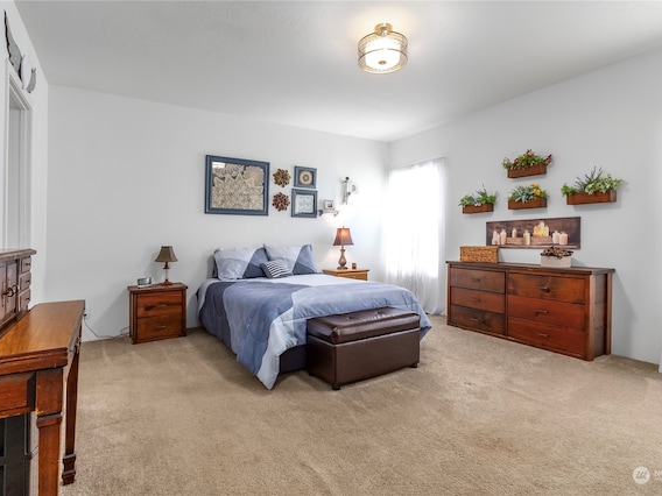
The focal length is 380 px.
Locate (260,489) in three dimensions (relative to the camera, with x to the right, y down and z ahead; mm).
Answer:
(-304, 1051, 1646)

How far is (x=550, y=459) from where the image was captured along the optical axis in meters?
1.80

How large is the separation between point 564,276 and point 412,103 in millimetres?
2485

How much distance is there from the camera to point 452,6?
250 centimetres

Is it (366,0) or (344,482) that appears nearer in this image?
(344,482)

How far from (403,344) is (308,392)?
87 centimetres

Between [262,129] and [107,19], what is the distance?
2.41 metres

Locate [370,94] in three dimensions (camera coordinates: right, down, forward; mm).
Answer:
(432, -1680, 4099)

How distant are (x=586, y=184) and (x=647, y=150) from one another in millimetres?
520

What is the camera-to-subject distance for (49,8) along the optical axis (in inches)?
105

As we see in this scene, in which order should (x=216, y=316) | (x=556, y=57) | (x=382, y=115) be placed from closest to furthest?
(x=556, y=57) < (x=216, y=316) < (x=382, y=115)

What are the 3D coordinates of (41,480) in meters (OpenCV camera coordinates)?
(-0.78, 0.63, 1.05)

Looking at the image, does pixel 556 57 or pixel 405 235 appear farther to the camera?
pixel 405 235

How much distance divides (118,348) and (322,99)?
3368 millimetres

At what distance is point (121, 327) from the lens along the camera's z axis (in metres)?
4.25

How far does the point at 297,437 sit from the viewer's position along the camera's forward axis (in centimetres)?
207

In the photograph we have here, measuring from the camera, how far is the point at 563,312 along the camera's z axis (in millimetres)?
3377

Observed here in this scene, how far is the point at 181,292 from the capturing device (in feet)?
13.7

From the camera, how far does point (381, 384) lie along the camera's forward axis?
2.78 m

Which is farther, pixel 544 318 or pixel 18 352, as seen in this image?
pixel 544 318

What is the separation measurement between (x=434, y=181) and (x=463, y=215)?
0.73 metres

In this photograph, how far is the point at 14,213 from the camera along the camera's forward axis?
3.19 meters

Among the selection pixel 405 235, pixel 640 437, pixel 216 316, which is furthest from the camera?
pixel 405 235
